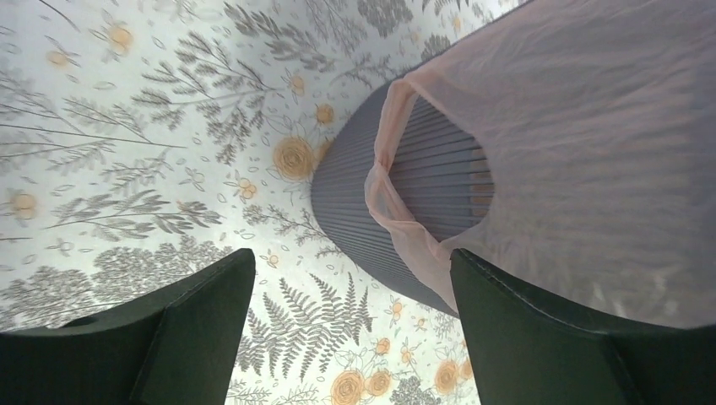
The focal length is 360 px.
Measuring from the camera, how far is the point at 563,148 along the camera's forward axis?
0.125 m

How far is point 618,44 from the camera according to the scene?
0.117 m

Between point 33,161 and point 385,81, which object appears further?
point 385,81

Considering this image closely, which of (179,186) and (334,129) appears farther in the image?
(334,129)

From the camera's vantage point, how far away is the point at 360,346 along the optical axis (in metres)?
0.375

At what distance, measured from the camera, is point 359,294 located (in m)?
0.374

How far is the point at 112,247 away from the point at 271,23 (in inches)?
8.86

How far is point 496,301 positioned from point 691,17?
9.8 cm

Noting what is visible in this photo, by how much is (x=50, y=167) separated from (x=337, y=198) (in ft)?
0.641

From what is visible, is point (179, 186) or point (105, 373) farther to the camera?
point (179, 186)

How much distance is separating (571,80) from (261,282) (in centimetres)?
27.2

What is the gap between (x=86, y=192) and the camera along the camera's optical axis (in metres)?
0.248

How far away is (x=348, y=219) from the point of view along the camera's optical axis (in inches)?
11.05

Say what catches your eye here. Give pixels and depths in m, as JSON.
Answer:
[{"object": "bag", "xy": [583, 126], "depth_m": 0.121}]

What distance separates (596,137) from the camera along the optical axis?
0.116 m

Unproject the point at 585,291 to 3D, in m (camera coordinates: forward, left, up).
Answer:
(0.116, -0.073, -0.028)

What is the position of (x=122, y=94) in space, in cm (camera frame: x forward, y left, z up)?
(25.9, 17.2, 8.1)

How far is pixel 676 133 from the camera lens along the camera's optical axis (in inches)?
3.90
